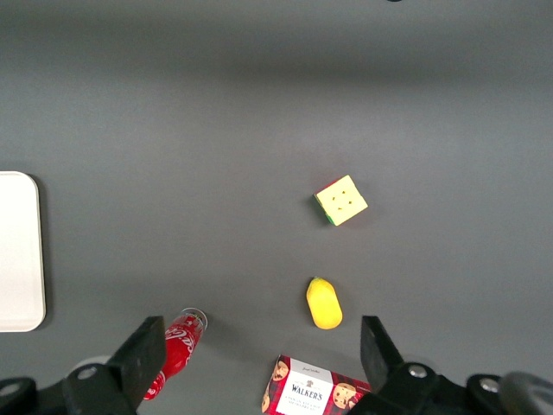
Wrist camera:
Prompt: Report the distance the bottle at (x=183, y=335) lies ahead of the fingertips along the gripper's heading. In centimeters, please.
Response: Roughly 29.9 cm.

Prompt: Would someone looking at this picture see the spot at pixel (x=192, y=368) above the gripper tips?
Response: No.

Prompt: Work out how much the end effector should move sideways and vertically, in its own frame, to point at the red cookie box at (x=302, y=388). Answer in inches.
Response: Move 1.7 in to the right and 11.2 in down.

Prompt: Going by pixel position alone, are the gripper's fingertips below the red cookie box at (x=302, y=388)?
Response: No.

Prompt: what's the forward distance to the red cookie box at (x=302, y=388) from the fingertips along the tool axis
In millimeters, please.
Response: Around 344 mm forward.

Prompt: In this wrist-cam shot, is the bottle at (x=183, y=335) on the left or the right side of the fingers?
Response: Left, that's it.

